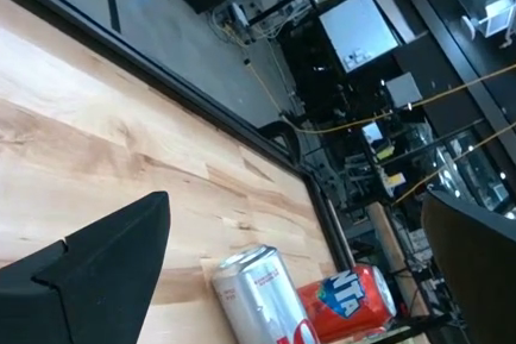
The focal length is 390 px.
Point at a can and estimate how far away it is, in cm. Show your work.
Location: (272, 327)
Edge pixels: (231, 324), (297, 293)
Size in pixels = √((297 - 231)² + (324 - 293)²) = 73 px
Actual size ≈ 6.4 cm
Distance from the camera = focal length × actual size / size in pixels = 390 × 6.4 / 73 = 34.2 cm
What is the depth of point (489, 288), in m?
0.081
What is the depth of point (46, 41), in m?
0.286
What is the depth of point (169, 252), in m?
0.318
